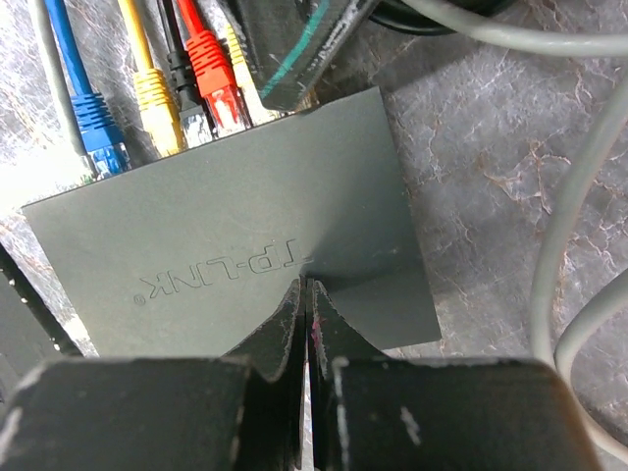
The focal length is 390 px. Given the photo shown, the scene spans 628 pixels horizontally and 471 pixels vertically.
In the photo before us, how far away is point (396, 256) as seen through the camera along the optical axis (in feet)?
0.494

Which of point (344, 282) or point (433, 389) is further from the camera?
point (344, 282)

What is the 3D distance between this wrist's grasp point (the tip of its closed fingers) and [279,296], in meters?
0.018

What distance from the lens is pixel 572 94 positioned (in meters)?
0.139

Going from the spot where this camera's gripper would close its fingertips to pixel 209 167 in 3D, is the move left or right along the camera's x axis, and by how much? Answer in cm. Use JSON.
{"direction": "left", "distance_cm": 3.8}

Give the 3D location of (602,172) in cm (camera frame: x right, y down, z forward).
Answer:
(11.2, -2.5, 14.6)

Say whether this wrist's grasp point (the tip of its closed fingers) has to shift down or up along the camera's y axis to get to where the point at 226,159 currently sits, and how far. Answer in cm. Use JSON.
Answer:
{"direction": "up", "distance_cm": 5.0}

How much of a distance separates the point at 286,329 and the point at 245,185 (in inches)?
2.81

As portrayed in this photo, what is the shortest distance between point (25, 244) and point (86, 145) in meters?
0.083

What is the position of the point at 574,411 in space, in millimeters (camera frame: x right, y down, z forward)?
(22, 14, 31)

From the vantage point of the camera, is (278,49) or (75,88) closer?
(278,49)

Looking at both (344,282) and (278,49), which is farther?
(344,282)

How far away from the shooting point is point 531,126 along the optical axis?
0.144 metres

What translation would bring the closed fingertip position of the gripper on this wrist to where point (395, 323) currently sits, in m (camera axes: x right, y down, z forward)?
(0.036, 0.015, 0.009)

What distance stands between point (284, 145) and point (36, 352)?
0.664 feet

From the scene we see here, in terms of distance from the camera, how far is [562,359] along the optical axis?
17.2cm

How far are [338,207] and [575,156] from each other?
0.305ft

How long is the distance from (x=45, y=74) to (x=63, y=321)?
0.431 feet

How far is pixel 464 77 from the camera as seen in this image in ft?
0.469

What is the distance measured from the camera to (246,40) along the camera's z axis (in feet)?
0.358

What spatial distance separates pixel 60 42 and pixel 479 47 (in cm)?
15.8

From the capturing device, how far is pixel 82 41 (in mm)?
162

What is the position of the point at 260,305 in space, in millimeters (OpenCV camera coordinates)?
(-22, 30, 165)

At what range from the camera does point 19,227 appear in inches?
7.86

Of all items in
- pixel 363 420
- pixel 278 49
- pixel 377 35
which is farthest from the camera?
pixel 377 35

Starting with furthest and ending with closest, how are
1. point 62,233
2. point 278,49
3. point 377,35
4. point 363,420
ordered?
point 62,233
point 377,35
point 278,49
point 363,420

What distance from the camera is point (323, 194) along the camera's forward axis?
0.481 feet
